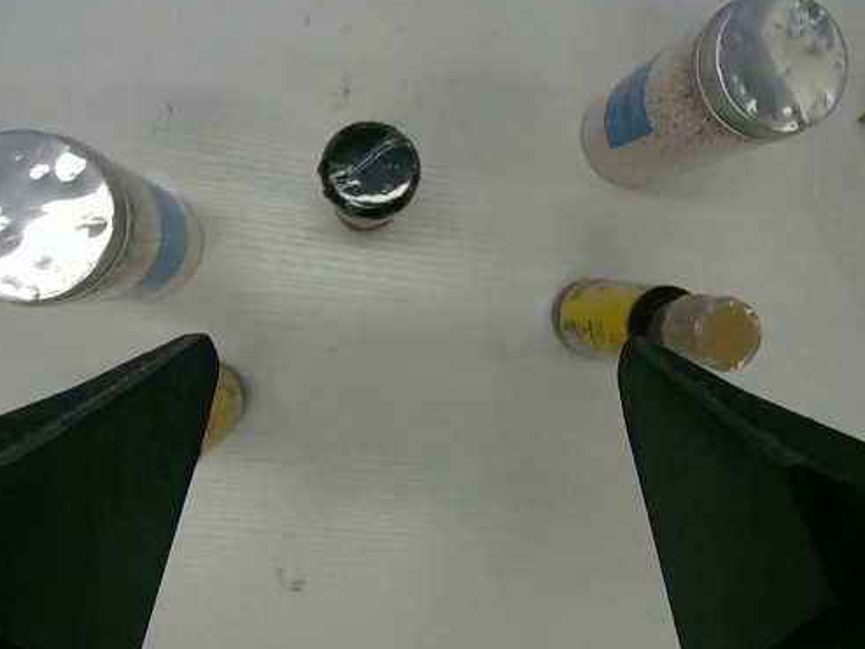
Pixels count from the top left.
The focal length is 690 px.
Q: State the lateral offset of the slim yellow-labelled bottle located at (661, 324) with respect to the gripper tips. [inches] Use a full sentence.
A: Compared with the fingertips, the slim yellow-labelled bottle located at (661, 324) sits off to the side by 3.6 in to the right.
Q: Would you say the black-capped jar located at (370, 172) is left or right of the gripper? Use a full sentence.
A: Relative to my fingers, the black-capped jar located at (370, 172) is on my left.
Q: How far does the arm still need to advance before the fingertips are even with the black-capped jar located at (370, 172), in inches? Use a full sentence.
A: Counting only the direction the gripper points, the black-capped jar located at (370, 172) is ahead of the jaw tips by 5.0 in.
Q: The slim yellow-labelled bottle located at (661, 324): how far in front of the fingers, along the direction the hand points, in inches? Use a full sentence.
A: Looking down the gripper's axis, the fingertips are behind the slim yellow-labelled bottle located at (661, 324) by 3.0 in.
